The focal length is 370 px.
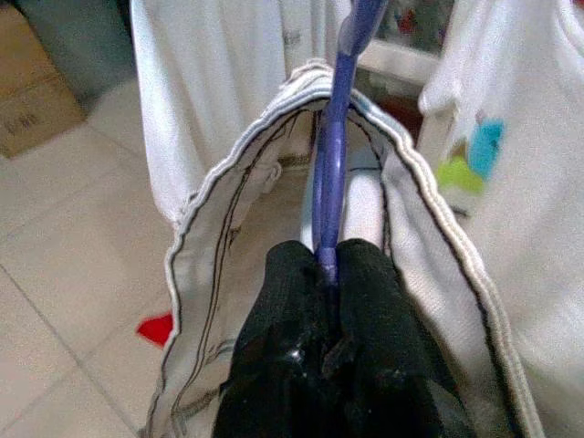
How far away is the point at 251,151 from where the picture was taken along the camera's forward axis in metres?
0.11

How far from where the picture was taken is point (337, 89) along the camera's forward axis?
8.8 cm

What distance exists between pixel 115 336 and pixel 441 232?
0.90 metres

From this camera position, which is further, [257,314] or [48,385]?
[48,385]

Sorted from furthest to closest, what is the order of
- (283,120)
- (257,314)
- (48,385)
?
(48,385) > (283,120) > (257,314)

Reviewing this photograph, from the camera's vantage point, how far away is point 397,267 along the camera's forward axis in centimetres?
10.2

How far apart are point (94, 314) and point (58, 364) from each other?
0.12m

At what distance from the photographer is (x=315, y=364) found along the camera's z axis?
62 mm

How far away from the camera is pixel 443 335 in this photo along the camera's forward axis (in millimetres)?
84

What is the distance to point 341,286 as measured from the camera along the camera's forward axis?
7.8 cm

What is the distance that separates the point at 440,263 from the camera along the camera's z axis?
8.8 cm

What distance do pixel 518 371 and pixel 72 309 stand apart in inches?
39.50

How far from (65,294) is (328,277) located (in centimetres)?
101.2

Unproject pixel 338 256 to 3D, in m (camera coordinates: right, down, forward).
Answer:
(0.011, 0.010, 0.087)

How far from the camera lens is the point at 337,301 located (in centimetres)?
7.8

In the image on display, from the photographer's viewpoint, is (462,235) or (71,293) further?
(71,293)

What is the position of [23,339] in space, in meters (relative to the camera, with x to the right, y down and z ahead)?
(-0.622, 0.289, 0.840)

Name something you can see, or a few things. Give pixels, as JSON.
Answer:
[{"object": "purple hanger", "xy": [331, 173]}]
